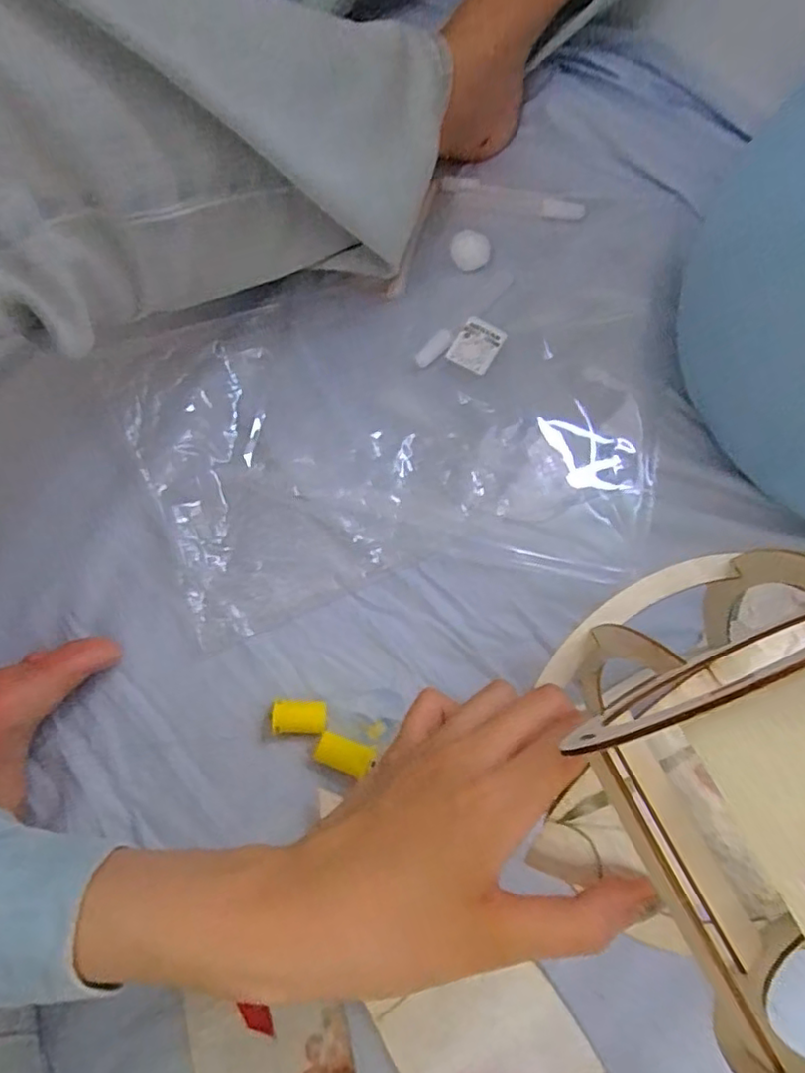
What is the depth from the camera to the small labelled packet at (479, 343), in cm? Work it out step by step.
Edges: (489, 323), (463, 369)
True span across the line of sight ≈ 3.7 cm
Apparent span = sqrt((489 - 463)^2 + (369 - 323)^2) = 53 px
Focal length ≈ 620 px
Depth = focal length * true span / apparent span = 620 * 3.7 / 53 = 43.3 cm
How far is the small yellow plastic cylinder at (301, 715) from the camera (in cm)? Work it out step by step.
Edges: (268, 717), (328, 718)
True span across the line of sight ≈ 3.5 cm
Apparent span = sqrt((328 - 268)^2 + (718 - 717)^2) = 60 px
Depth = focal length * true span / apparent span = 620 * 3.5 / 60 = 36.2 cm
